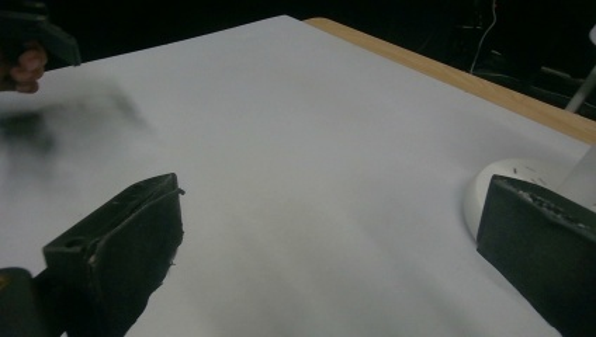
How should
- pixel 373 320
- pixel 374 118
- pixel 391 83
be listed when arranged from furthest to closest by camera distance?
pixel 391 83, pixel 374 118, pixel 373 320

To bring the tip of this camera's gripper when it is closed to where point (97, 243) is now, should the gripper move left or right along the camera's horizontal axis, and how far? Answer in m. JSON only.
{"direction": "left", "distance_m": 0.044}

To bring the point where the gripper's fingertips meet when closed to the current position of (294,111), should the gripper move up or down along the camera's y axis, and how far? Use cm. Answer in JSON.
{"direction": "up", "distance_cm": 7.4}

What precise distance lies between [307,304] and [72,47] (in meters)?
0.295

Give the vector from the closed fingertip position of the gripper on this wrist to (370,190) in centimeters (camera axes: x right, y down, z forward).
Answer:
(5.6, 1.3, 16.1)

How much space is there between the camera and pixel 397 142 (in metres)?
0.322

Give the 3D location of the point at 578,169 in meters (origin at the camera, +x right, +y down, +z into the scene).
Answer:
(0.181, 0.001, 0.196)

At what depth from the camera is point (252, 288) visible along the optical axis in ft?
0.680

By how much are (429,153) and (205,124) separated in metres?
0.243

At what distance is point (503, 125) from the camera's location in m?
0.346

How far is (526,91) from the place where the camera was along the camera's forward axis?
1.564 meters

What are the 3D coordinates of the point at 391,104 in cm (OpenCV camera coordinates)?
(11.6, -7.8, 37.6)

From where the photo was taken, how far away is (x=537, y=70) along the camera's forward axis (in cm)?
150.1

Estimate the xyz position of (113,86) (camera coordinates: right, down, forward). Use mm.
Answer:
(-248, -110, 408)

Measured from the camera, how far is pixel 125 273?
6.1cm

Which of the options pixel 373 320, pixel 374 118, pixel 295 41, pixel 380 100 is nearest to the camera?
pixel 373 320

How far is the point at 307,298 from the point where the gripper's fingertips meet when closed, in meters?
0.121

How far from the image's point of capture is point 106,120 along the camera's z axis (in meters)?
0.351

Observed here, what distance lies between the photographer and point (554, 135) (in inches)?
13.13

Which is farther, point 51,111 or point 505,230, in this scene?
point 51,111

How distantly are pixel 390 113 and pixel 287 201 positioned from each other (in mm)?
181

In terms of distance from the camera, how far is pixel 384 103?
0.378 metres

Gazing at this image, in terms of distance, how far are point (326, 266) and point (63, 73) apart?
463 mm

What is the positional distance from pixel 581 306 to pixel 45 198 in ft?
1.128

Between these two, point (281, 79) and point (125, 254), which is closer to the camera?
point (125, 254)

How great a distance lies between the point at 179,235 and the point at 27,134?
36.7 cm

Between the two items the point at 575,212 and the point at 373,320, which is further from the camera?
the point at 373,320
